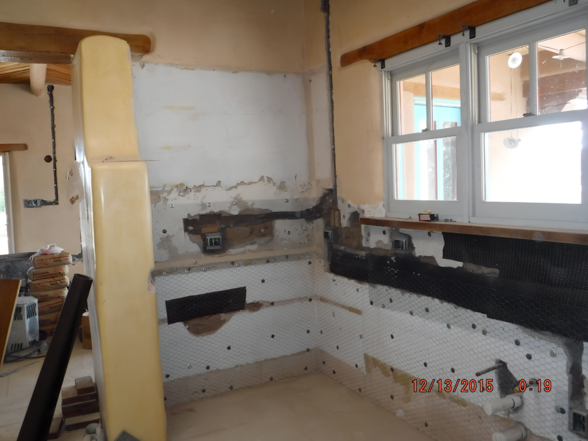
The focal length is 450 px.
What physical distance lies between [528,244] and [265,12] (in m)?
2.66

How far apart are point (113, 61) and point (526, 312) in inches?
100

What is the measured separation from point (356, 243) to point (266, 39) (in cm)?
179

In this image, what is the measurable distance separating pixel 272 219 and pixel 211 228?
0.51 metres

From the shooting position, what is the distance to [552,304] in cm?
206

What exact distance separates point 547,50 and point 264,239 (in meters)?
2.29

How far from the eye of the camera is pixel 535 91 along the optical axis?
2160 millimetres

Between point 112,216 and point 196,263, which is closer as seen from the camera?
point 112,216

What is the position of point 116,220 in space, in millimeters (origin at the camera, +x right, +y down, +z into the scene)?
(-950, 2, 2410)

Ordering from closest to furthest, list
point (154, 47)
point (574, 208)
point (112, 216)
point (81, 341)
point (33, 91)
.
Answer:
point (574, 208)
point (112, 216)
point (154, 47)
point (81, 341)
point (33, 91)

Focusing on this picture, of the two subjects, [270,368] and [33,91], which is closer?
[270,368]

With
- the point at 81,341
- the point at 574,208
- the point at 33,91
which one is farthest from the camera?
the point at 33,91

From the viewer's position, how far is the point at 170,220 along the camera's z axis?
3.32m

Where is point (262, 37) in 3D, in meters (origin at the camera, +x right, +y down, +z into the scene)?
(-0.25, -1.46, 3.59)

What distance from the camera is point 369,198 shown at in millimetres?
3195

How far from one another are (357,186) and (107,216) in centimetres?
174

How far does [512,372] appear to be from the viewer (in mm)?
2273

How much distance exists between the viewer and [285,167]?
369 centimetres

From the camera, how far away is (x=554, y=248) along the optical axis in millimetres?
2021

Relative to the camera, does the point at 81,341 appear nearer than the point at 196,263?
No

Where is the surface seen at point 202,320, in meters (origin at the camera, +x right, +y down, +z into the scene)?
(-0.70, 0.76, 3.42)

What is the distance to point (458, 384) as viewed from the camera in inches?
101

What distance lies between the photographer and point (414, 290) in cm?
281
